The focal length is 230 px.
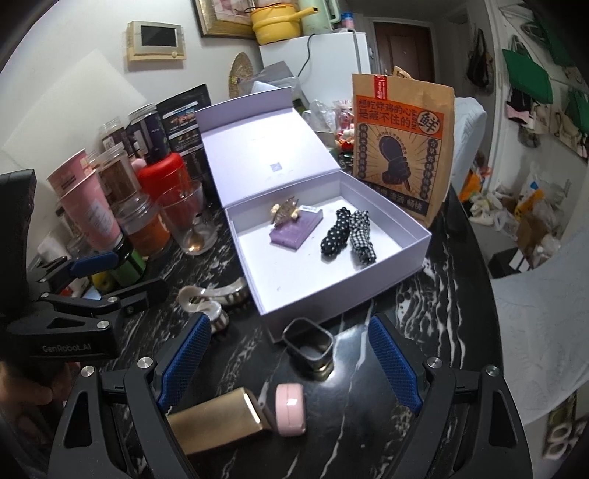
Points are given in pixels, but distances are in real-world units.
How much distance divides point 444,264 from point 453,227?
102 mm

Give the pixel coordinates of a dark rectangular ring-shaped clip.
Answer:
(309, 341)

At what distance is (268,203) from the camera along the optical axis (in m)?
0.383

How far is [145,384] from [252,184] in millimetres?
357

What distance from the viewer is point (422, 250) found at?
0.249 m

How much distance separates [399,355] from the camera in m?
0.077

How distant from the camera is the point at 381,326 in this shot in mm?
99

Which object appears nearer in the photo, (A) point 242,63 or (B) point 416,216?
(B) point 416,216

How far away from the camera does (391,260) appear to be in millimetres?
232

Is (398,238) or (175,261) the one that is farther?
(175,261)

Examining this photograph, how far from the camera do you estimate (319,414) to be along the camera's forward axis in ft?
0.573

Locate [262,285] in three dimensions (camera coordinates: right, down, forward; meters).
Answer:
(-0.037, 0.046, 0.301)

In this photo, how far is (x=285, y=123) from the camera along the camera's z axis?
435 millimetres

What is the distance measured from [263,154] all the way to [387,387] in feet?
1.351

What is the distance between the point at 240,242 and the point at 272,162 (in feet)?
0.514

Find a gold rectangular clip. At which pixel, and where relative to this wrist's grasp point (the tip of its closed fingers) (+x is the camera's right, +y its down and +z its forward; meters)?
(217, 420), offset (-0.064, 0.109, 0.019)

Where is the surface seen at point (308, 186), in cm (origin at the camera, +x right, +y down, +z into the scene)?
(3.3, -11.6, 39.2)

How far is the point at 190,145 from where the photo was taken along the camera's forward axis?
434mm

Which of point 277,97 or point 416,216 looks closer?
point 416,216
